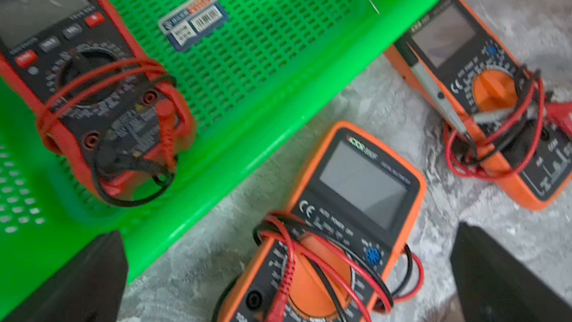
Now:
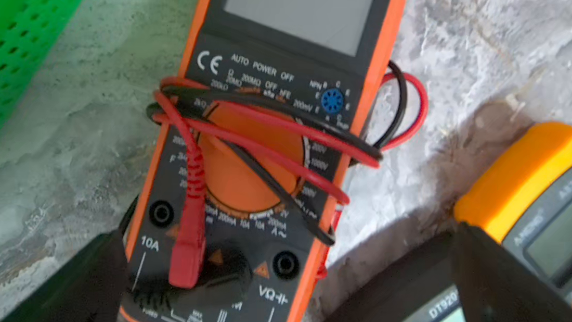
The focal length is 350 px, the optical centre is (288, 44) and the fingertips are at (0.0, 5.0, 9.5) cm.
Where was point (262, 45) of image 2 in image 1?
[337, 207]
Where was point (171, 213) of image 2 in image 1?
[260, 301]
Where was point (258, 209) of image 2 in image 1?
[316, 315]
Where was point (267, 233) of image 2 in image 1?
out of view
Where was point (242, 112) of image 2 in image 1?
[324, 244]
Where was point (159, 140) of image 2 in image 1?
[264, 249]
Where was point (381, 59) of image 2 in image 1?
[404, 237]
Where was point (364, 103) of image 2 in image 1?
[390, 263]
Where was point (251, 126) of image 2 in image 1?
[327, 255]
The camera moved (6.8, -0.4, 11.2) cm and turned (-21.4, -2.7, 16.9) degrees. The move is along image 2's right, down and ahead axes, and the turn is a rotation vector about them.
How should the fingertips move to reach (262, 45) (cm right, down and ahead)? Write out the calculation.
Match in image 1: (337, 207)
Lens distortion: small
Without the rotation = (337, 207) rotated by (21.4, 2.7, -16.9) degrees = (373, 47)
Shift in x = 373 − 262 = 111 px
Pixels from centre = 373 − 288 = 85 px
Depth = (focal length × move right − pixels from centre × move ahead) / shift = (350 × 6.8 − 85 × 11.2) / 111 = (2380 − 952) / 111 = 1428 / 111 = 12.9 cm
Right of the camera = (x − centre x) × depth / focal length = (262 − 288) × 12.9 / 350 = -1.0 cm
Down from the camera = (y − centre y) × depth / focal length = (45 − 44) × 12.9 / 350 = 0.0 cm
From the fingertips = (right, down, depth) − fingertips = (-1.0, 0.0, 12.9) − (0.0, 5.0, 9.5) = (-1.0, -5.0, 3.4) cm
Between the fingers? no
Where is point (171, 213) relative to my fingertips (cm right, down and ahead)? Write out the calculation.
Match in image 1: (260, 301)
Lens distortion: small
Without the rotation = (260, 301) rotated by (21.4, 2.7, -16.9) degrees = (326, 134)
Shift in x = 326 − 171 = 155 px
Pixels from centre = 326 − 288 = 38 px
Depth = (focal length × move right − pixels from centre × move ahead) / shift = (350 × 6.8 − 38 × 11.2) / 155 = (2380 − 425.6) / 155 = 1954.4 / 155 = 12.6 cm
Right of the camera ≈ -4.2 cm
Down from the camera ≈ 5.7 cm
From the fingertips = (right, down, depth) − fingertips = (-4.2, 5.7, 12.6) − (0.0, 5.0, 9.5) = (-4.2, 0.7, 3.1) cm
Between the fingers? no
